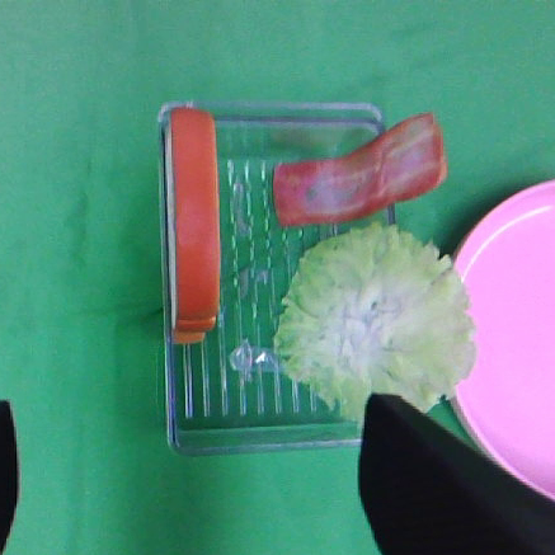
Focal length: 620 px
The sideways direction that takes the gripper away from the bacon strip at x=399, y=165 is left.
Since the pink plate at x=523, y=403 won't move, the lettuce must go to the right in the image to meet it.
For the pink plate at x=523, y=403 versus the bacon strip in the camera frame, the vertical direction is down.
